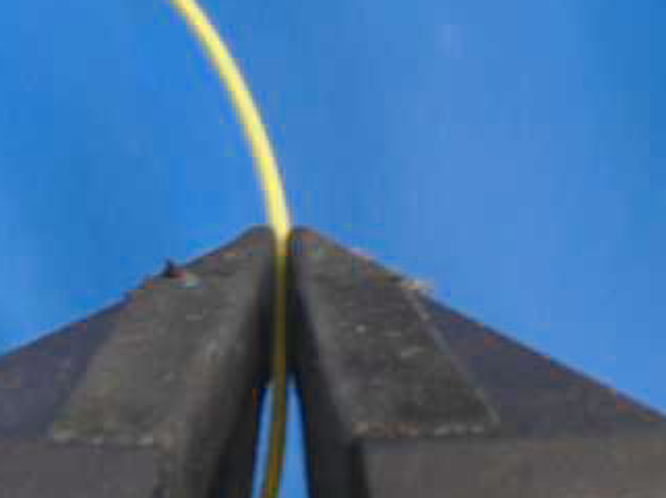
<question>What depth does the camera see the surface at (551, 164) at? Reply in plain English.</question>
<answer>Its depth is about 24.8 centimetres.</answer>
<question>In this image, which is closer: the surface at (21, 457) or the surface at (472, 79)? Reply in plain English.</question>
<answer>The surface at (21, 457).</answer>
<question>Of the two, the surface at (365, 313) and the surface at (485, 447), which is closest to the camera? Reply in plain English.</question>
<answer>The surface at (485, 447), I think.</answer>
<question>I want to know how far the surface at (172, 457) is from the camera. Reply in plain English.</question>
<answer>Approximately 7.9 centimetres.</answer>
